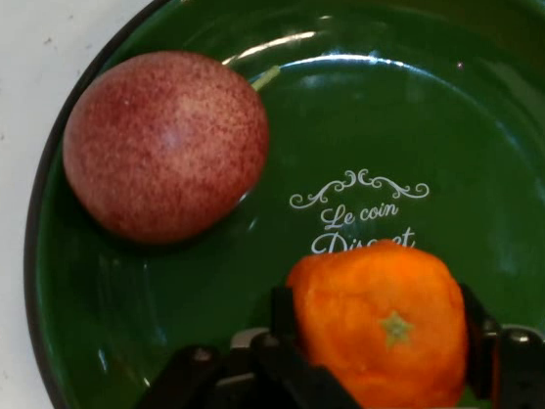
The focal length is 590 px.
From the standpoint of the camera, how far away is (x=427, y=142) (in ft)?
0.78

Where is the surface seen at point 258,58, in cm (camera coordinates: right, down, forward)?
(-0.5, -5.9, 23.8)

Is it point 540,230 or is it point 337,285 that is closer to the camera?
point 337,285

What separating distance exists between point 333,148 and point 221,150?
69mm

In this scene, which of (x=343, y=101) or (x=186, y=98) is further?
(x=343, y=101)

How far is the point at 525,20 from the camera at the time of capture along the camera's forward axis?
226 millimetres

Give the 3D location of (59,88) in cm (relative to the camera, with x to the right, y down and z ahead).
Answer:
(-8.5, -4.6, 23.6)

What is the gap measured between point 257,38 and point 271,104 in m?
0.03

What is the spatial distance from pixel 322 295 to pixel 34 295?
0.305 ft

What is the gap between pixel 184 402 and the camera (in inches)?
4.49

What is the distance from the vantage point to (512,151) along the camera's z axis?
23.6 cm

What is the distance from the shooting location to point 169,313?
217 millimetres

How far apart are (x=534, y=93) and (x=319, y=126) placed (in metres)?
0.08

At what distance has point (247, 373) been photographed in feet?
0.44

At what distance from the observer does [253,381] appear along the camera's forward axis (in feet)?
0.44

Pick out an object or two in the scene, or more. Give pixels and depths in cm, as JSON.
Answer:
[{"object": "green plate", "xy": [497, 126], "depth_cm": 23.8}, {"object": "speckled red fruit", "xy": [166, 144], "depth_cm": 17.2}, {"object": "orange tangerine", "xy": [380, 322], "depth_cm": 15.7}]

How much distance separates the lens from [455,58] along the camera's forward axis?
240 millimetres

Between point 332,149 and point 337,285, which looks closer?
point 337,285
